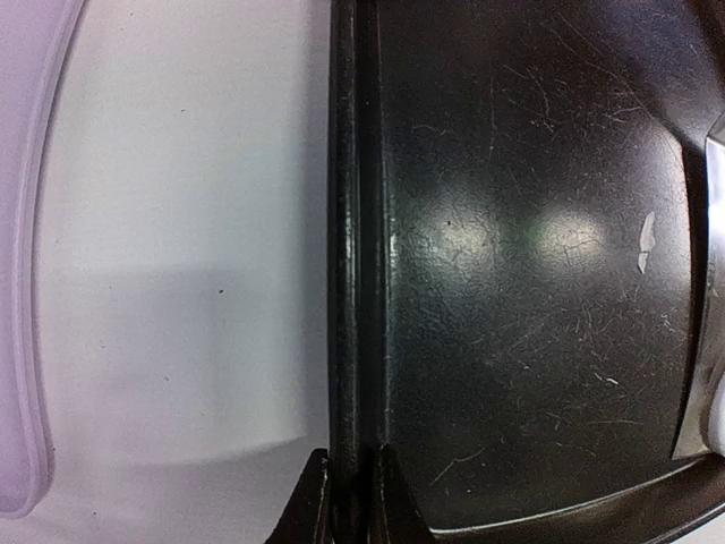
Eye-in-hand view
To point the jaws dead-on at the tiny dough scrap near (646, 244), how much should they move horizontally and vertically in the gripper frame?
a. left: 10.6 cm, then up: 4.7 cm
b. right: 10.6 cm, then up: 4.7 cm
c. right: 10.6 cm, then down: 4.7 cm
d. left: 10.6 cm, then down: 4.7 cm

b.

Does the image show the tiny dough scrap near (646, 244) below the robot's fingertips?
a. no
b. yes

a.

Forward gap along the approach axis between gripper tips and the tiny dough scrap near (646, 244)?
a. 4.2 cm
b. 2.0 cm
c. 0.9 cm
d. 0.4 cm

a.

